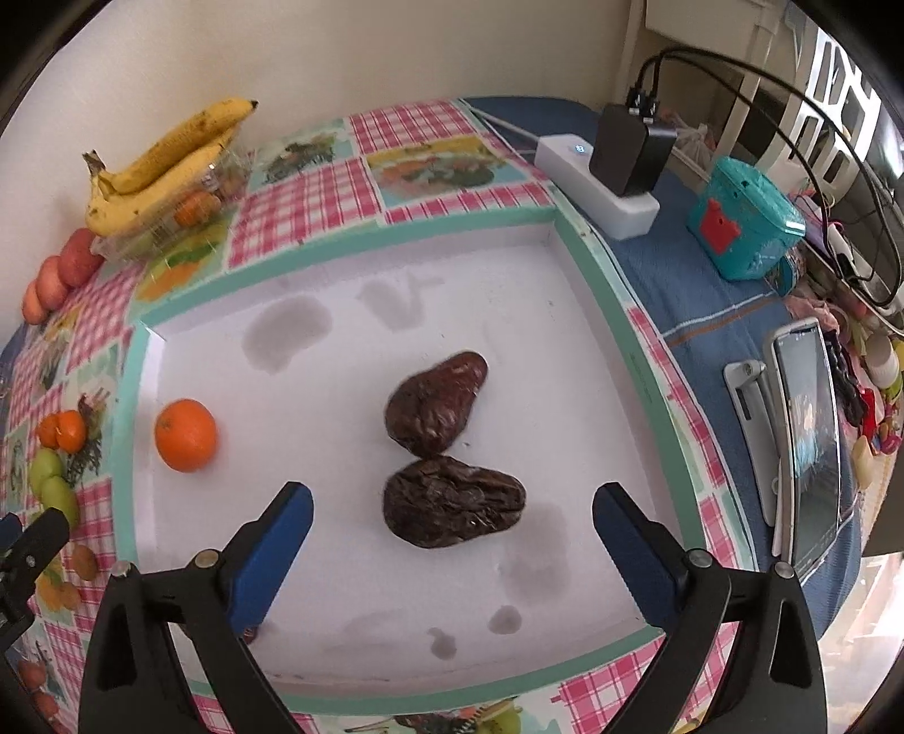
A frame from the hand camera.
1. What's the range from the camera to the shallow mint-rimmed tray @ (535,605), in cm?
Somewhere near 13.2 cm.
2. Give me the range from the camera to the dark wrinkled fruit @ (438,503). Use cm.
About 11.9 cm from the camera.
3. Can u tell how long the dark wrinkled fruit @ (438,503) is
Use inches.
My estimate is 2.2 in.
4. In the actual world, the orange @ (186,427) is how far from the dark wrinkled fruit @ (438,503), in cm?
The distance is about 13.0 cm.
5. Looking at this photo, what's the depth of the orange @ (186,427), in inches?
Estimated at 5.3 in.
